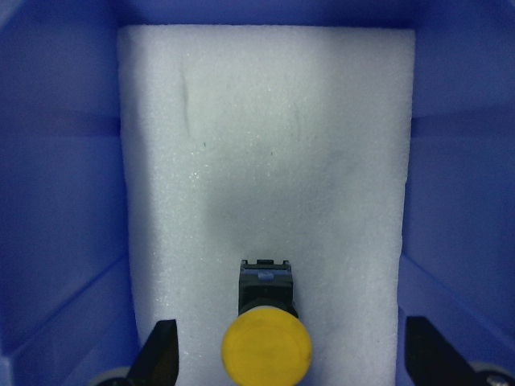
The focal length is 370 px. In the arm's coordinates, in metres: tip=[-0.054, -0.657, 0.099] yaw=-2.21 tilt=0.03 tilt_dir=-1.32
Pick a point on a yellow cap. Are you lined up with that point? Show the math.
Yellow cap: pixel (267, 343)
Going straight down, the gripper lands at: (288, 328)
Offset right in the picture: about -0.010 m
Offset up in the picture: about -0.004 m
Picture right, in the arm's axes = (cos(yaw), sin(yaw)) = (cos(-2.21), sin(-2.21)) = (-0.597, -0.803)
Picture up, in the arm's axes = (-sin(yaw), cos(yaw)) = (0.803, -0.597)
Move = offset right * picture right + offset up * picture up = -0.010 * (-0.597, -0.803) + (-0.004) * (0.803, -0.597) = (0.003, 0.010) m
Target = tip + move = (-0.054, -0.657) + (0.003, 0.010) = (-0.051, -0.647) m
Length of the move = sqrt(0.003^2 + 0.010^2) = 0.010 m
Lined up (within 0.02 m)? 0.010 < 0.02, so yes
